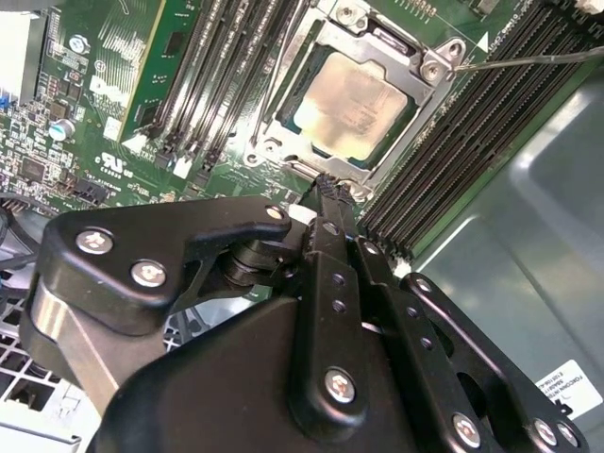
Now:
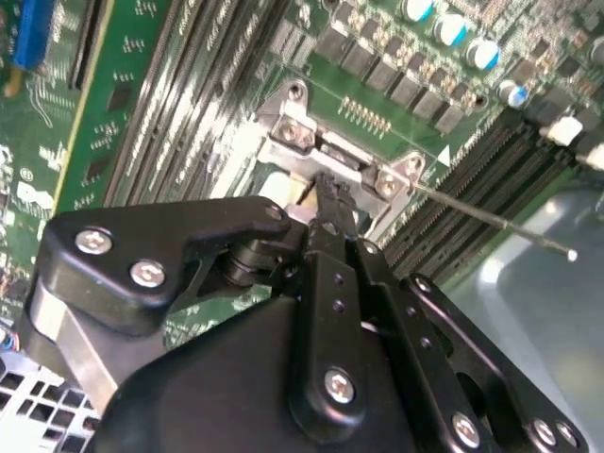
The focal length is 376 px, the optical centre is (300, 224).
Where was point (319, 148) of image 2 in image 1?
[371, 32]
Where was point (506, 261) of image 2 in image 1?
[537, 152]
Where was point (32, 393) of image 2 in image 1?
hidden
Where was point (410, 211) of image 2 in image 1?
[449, 102]
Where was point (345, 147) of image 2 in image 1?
[396, 30]
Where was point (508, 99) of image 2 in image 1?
out of view
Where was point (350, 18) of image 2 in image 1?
out of view
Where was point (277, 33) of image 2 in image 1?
out of view
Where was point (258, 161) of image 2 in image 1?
[315, 47]
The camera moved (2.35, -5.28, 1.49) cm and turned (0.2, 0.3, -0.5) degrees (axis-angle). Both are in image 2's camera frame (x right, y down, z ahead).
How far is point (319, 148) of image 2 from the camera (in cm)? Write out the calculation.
Match in image 1: (371, 32)
Lens distortion: small
Without the rotation = (371, 32) rotated by (-0.2, -0.3, 0.5) degrees = (371, 34)
Shift in y = 34 - 148 = -114 px
Pixels from centre = 34 - 224 = -190 px
Depth = (focal length * move down - pixels from centre * move ahead) / shift = (376 * (-5.28) - (-190) * 1.49) / (-114) = (-1985.28 - (-283.1)) / (-114) = -1702.18 / (-114) = 14.9 cm
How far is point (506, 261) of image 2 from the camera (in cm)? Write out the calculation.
Match in image 1: (537, 152)
Lens distortion: small
Without the rotation = (537, 152) rotated by (-0.2, -0.3, 0.5) degrees = (535, 156)
Shift in y = 156 - 261 = -105 px
Pixels from centre = 156 - 224 = -68 px
Depth = (focal length * move down - pixels from centre * move ahead) / shift = (376 * (-5.28) - (-68) * 1.49) / (-105) = (-1985.28 - (-101.32)) / (-105) = -1883.96 / (-105) = 17.9 cm
